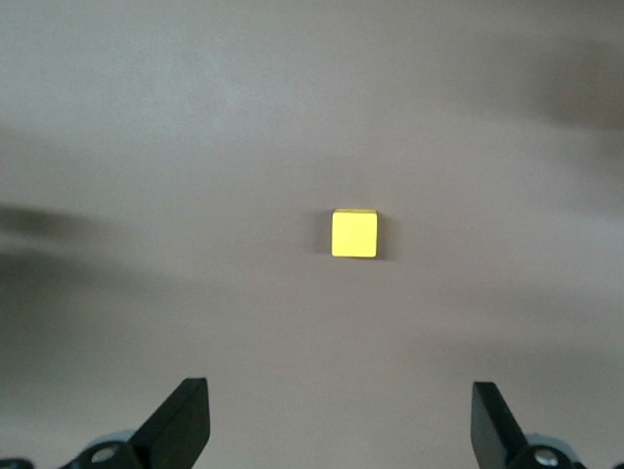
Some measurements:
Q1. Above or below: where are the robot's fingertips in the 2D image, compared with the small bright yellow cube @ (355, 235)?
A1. below

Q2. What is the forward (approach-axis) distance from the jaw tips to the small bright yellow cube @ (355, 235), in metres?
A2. 0.337 m

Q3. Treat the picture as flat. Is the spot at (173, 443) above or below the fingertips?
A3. below

